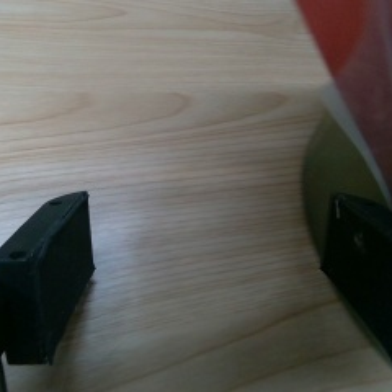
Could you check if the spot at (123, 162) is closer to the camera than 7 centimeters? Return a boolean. false
